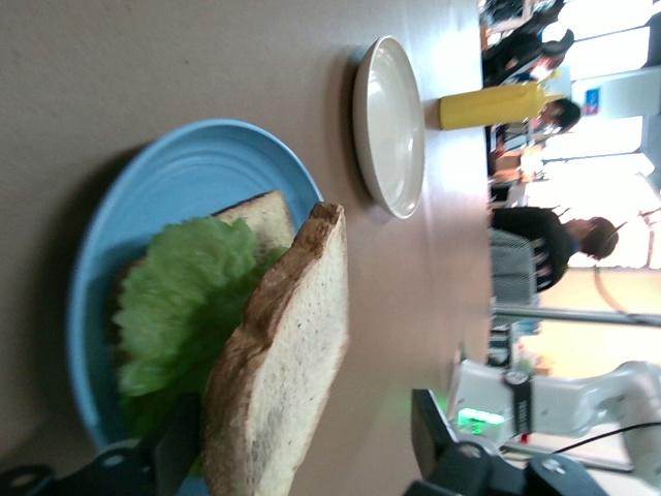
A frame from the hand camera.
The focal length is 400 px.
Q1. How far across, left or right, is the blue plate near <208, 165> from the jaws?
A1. left by 60 mm

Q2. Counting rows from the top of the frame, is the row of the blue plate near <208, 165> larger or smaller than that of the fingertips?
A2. smaller

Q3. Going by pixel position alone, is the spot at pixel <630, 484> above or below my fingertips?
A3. below

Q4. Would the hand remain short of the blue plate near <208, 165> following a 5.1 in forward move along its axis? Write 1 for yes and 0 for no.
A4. 0

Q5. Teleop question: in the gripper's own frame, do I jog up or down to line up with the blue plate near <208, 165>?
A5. up

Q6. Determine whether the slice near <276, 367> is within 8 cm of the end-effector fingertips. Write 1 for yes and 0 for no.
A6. 1

